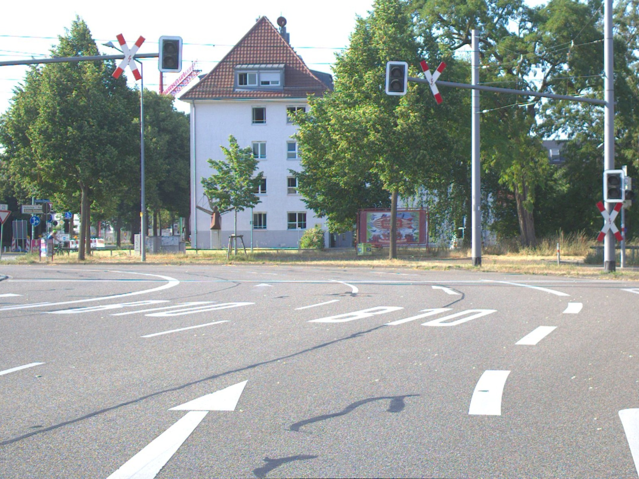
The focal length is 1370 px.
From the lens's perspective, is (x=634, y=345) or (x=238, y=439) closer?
(x=238, y=439)

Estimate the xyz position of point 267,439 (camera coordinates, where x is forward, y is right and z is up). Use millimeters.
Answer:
(9542, -363, -1383)

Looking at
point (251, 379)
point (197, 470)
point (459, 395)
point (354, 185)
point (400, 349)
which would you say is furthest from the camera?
point (354, 185)

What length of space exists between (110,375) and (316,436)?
3.91 meters

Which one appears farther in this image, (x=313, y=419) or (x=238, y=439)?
(x=313, y=419)

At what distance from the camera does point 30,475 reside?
8214 mm

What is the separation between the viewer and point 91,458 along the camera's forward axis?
8.79 meters

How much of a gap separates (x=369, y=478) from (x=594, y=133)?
6160cm

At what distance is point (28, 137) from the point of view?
6772 cm

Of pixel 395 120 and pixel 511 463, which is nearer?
pixel 511 463

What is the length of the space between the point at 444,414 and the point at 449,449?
1.57m

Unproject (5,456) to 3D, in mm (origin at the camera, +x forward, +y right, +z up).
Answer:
(8830, -2018, -1389)

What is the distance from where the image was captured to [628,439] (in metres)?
9.66

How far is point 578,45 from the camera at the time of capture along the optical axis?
57.7 meters

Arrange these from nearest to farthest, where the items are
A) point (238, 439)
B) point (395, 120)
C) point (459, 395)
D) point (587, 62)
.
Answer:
point (238, 439) < point (459, 395) < point (395, 120) < point (587, 62)

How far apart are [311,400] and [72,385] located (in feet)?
7.62

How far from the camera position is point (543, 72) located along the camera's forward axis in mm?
59105

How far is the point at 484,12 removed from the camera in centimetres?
5924

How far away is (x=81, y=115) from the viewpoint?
67.3 m

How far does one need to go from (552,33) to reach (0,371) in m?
48.0

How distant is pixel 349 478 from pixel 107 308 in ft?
49.2

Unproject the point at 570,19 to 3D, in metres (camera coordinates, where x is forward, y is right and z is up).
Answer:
(57.34, 10.56, 9.19)

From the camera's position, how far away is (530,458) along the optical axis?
8816mm
